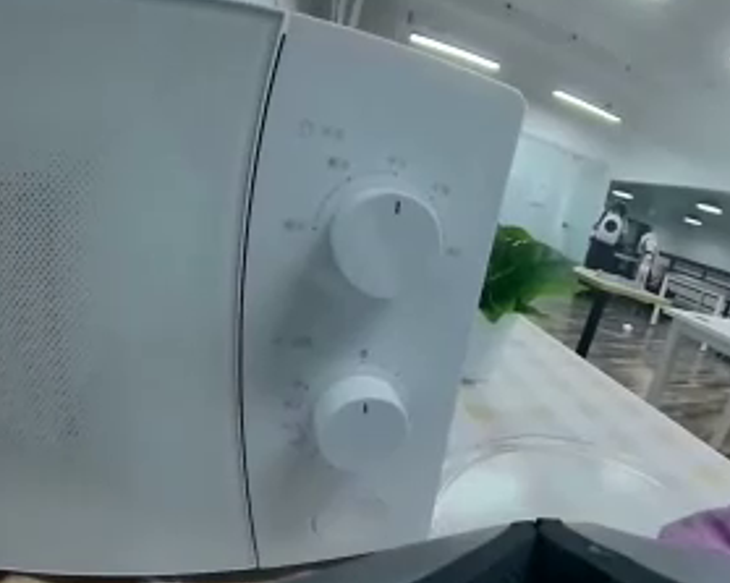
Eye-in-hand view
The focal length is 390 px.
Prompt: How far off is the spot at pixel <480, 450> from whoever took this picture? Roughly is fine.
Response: 323 mm

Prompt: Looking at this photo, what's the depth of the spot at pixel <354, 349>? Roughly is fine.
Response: 166 mm

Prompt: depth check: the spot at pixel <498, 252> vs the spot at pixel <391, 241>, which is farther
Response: The spot at pixel <498, 252>

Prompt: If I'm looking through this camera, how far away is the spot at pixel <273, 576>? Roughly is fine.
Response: 198 mm

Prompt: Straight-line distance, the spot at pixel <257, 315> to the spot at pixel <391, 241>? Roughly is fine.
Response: 57 mm

